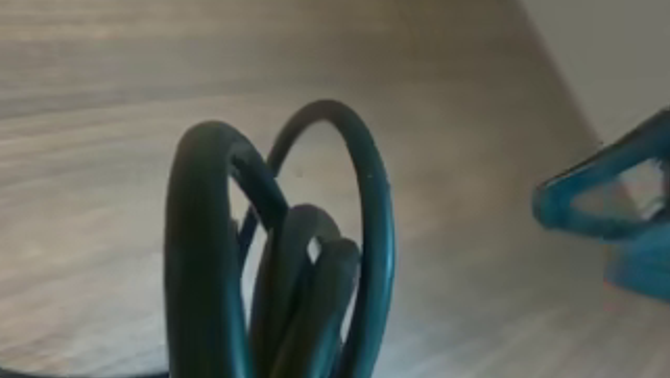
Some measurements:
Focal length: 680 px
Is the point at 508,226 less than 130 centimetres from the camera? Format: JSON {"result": true}
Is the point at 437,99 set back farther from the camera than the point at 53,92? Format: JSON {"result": true}
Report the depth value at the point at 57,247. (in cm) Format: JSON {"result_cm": 37.1}
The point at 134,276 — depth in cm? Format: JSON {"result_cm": 39.6}
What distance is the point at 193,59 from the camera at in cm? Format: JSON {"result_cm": 49.8}
